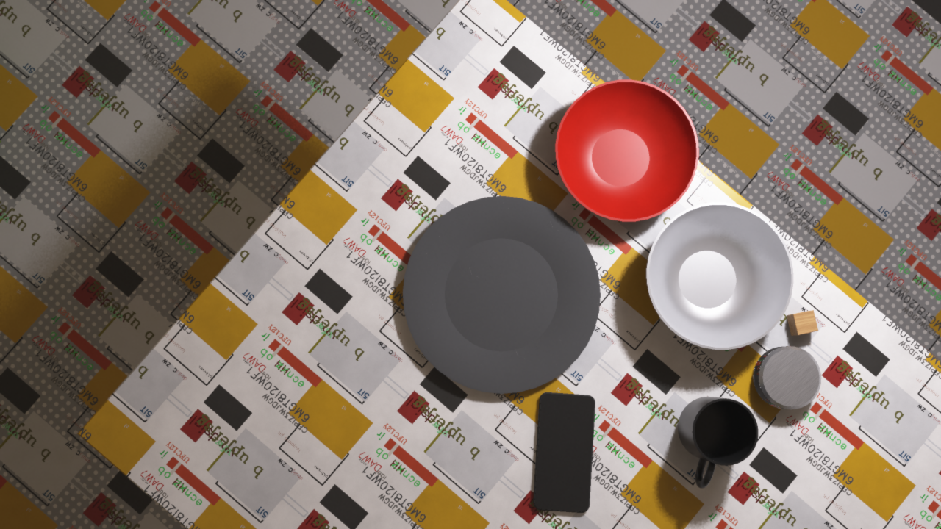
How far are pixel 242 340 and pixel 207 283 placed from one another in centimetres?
74.4

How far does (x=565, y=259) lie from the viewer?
148.1 cm

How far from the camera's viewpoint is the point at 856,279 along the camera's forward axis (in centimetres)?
221.4

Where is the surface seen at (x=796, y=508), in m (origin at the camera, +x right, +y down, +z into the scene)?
(0.444, 0.332, 1.469)

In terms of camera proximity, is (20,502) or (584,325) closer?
(584,325)

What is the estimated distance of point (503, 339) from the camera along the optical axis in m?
1.475

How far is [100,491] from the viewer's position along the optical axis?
2132mm

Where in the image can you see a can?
[787, 378]

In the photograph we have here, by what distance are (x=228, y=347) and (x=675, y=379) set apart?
0.612 metres

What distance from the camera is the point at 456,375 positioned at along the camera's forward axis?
1.457 meters

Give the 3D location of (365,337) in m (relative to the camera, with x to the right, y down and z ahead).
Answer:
(-0.143, 0.100, 1.474)

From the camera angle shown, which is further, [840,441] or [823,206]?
[823,206]

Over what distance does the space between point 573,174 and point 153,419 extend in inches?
25.97

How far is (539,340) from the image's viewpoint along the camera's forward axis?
1475 mm

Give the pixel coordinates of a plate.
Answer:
(501, 294)

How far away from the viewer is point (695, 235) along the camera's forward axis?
1484mm

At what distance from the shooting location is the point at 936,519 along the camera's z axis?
1.473 metres

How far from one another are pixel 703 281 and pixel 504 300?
27.7 cm

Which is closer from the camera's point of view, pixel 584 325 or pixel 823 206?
pixel 584 325
